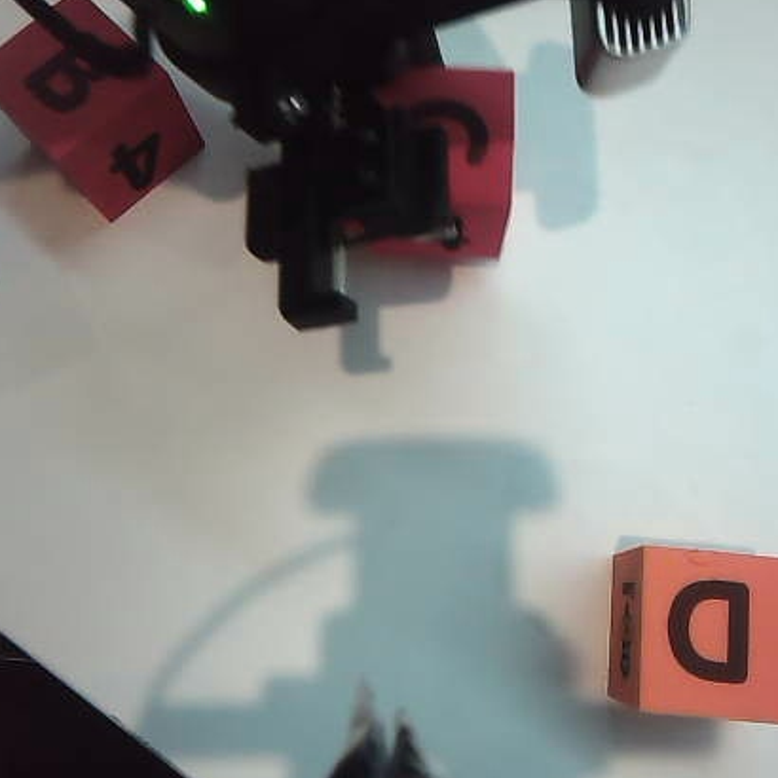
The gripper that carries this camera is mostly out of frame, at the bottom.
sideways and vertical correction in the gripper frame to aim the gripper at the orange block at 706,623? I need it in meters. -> 0.082 m to the right, 0.117 m down.
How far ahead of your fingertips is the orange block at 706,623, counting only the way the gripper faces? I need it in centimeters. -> 13.6 cm.
